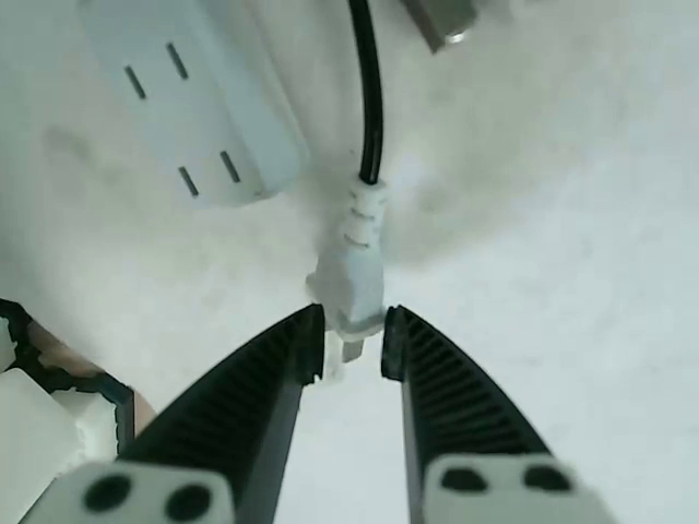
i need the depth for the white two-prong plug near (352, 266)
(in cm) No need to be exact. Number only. 12
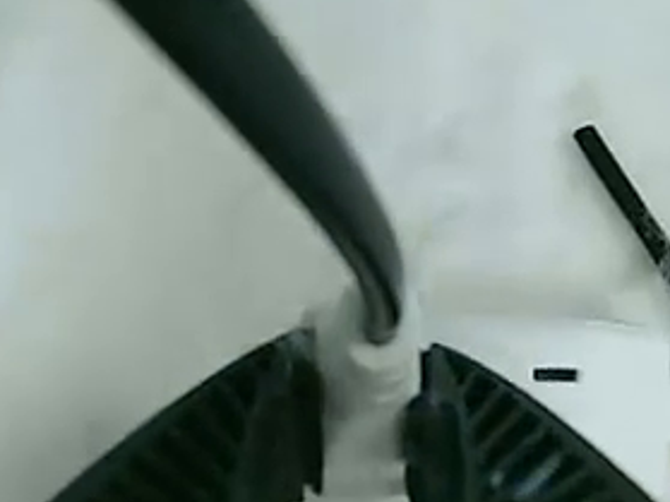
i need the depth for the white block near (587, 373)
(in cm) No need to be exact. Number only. 19
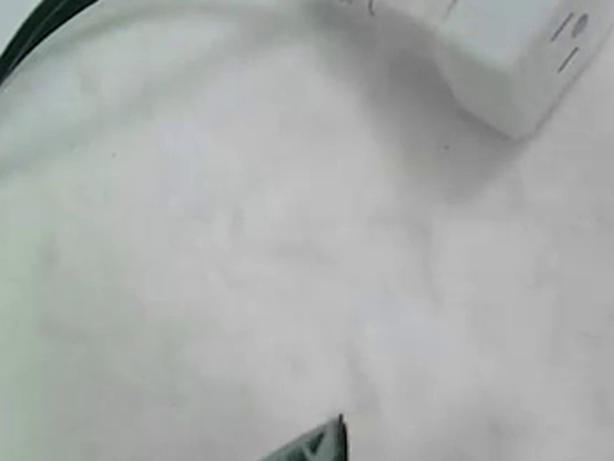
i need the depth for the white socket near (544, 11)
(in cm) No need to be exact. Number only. 14
